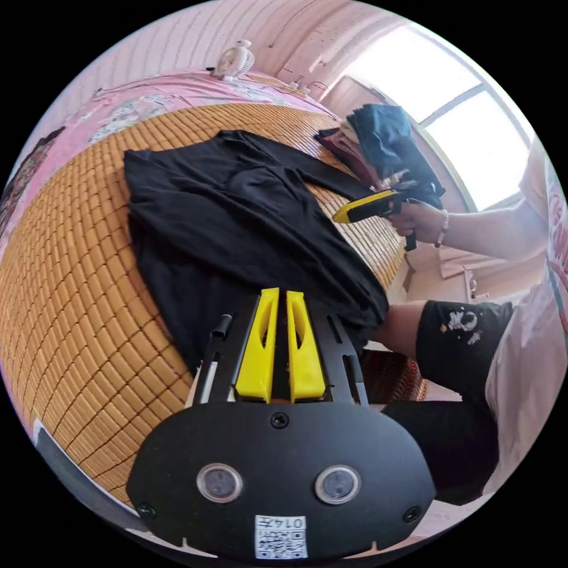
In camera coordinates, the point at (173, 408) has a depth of 15 cm.
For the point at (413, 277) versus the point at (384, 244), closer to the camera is the point at (384, 244).
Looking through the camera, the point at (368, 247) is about 39 cm away.
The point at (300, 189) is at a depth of 32 cm.
